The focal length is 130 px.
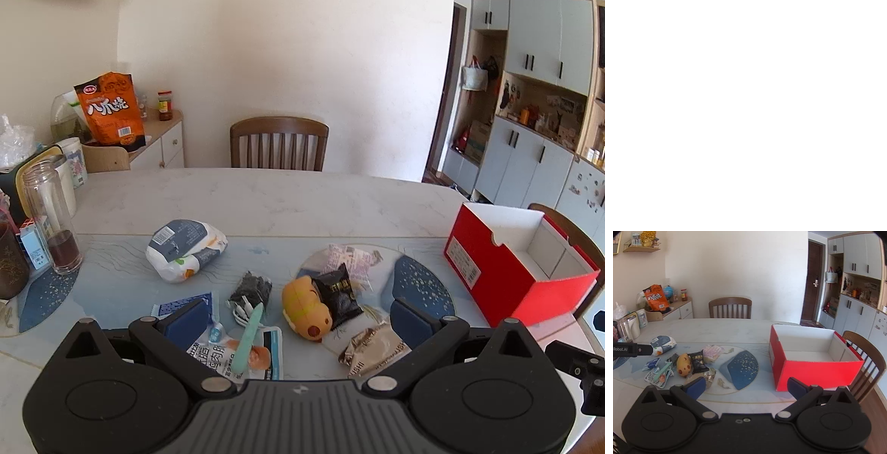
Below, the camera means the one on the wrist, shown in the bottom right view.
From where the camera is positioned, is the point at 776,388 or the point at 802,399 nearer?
the point at 802,399

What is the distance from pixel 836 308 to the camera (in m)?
2.060

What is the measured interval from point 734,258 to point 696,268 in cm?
42.3

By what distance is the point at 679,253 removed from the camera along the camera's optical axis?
998 mm

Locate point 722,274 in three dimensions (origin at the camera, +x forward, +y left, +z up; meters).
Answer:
(1.185, 0.259, 0.780)

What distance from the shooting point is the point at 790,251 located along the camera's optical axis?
3.340 ft

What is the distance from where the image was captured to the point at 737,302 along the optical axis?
4.200 feet

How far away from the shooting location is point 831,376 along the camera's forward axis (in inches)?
11.63

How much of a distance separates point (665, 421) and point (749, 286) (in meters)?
1.400

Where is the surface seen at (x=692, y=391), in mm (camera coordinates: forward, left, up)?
(98, 47, -37)

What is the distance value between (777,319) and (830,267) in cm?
233.2

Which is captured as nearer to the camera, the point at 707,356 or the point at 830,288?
the point at 707,356

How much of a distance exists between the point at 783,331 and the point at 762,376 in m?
0.187

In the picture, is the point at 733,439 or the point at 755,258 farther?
the point at 755,258

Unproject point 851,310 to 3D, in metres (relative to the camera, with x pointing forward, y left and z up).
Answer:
(1.625, -1.849, 0.664)

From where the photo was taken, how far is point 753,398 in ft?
1.025

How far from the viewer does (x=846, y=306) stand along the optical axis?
1.743m

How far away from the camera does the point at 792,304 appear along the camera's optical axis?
1343 mm

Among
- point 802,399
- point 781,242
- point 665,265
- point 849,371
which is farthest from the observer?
point 665,265

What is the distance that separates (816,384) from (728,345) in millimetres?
364

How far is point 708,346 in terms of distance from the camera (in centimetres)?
44.5

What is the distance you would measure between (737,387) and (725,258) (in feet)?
4.253

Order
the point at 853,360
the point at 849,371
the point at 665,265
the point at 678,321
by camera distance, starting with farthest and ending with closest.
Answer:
the point at 665,265
the point at 678,321
the point at 853,360
the point at 849,371
